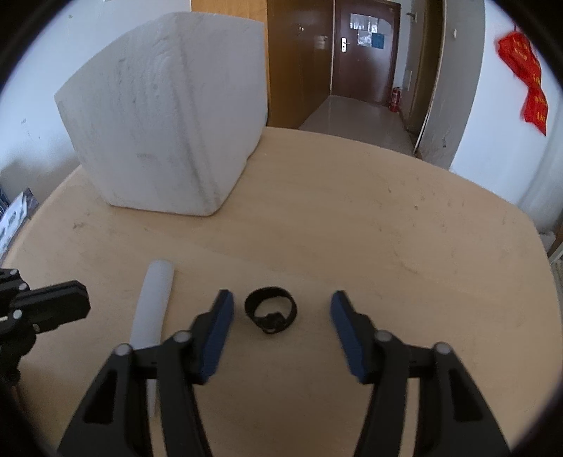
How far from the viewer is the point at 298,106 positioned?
70.86 inches

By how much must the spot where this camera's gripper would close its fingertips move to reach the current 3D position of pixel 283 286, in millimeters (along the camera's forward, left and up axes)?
(6, 0, 7)

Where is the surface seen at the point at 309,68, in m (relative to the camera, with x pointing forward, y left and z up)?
(1.740, -0.289, 1.803)

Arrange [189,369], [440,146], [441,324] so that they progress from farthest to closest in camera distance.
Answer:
1. [440,146]
2. [441,324]
3. [189,369]

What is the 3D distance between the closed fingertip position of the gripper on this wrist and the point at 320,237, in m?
0.055

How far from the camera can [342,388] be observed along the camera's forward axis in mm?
93

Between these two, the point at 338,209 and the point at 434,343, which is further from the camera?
the point at 338,209

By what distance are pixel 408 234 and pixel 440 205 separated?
0.074 meters

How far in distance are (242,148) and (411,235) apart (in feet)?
0.580

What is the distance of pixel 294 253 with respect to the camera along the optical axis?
0.494 ft

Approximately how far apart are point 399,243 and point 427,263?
0.029 metres

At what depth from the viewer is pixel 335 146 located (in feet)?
0.819

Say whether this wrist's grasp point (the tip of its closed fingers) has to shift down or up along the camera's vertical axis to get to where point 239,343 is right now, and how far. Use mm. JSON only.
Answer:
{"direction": "down", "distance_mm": 23}

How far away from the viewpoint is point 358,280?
0.135m

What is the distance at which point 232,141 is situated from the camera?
0.571 feet

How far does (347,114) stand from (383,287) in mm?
2872

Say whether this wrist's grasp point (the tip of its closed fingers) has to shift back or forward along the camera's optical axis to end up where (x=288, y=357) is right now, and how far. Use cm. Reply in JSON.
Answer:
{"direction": "back", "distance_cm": 2.3}

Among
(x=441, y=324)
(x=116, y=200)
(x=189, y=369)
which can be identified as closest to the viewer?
(x=189, y=369)

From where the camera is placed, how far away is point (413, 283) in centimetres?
13.1

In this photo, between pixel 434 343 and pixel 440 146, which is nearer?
pixel 434 343

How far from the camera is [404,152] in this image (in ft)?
5.779

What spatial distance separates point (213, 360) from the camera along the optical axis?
76 millimetres

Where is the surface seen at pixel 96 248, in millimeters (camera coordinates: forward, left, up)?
(157, 187, -9)

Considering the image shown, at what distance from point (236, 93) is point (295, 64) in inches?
72.56

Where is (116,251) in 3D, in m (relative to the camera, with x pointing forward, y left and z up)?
(0.155, 0.151, -0.011)

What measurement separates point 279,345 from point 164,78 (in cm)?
16.4
